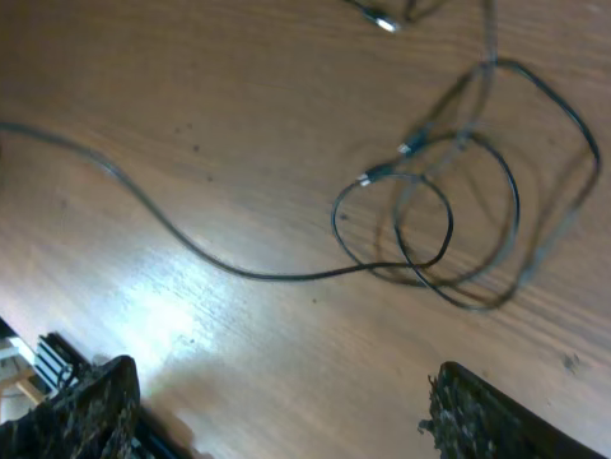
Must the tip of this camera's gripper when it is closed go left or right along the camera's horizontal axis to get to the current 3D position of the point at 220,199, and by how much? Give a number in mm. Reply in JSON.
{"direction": "left", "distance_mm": 88}

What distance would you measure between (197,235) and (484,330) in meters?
0.30

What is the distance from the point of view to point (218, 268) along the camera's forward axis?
0.45m

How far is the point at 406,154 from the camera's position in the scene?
343 millimetres

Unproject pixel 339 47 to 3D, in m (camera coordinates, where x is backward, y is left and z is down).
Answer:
(-0.368, -0.030, -0.162)

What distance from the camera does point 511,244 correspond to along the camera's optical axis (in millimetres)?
307

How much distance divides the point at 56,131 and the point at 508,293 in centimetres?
63.3

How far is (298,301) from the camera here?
0.40 meters

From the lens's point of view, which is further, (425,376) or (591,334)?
(425,376)

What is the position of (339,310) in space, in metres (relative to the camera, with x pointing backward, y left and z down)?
(-0.380, -0.030, 0.074)

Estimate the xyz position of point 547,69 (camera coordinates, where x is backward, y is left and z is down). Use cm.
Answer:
(-29.1, -16.8, -11.1)

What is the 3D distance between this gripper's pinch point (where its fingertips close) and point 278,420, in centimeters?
36.3

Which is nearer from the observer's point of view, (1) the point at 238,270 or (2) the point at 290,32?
(2) the point at 290,32

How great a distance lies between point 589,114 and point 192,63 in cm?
38.0

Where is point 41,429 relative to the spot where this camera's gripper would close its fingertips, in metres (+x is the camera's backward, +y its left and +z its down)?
(0.035, 0.036, -0.005)

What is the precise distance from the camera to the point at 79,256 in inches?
23.09

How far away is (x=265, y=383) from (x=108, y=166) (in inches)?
13.77

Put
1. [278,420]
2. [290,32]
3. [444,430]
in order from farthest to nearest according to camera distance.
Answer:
[278,420], [290,32], [444,430]

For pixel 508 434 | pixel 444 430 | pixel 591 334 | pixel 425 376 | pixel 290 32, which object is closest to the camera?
pixel 508 434

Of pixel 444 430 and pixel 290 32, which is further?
pixel 290 32

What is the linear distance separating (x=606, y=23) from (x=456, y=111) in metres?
0.10

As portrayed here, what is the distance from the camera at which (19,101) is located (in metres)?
0.66

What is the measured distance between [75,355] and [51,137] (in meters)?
0.33

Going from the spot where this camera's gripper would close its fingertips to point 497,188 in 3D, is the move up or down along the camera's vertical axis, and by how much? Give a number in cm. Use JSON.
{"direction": "up", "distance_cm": 6.5}

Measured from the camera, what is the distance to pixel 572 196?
0.29 metres

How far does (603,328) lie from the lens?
0.28 metres

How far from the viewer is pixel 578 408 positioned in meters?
0.29
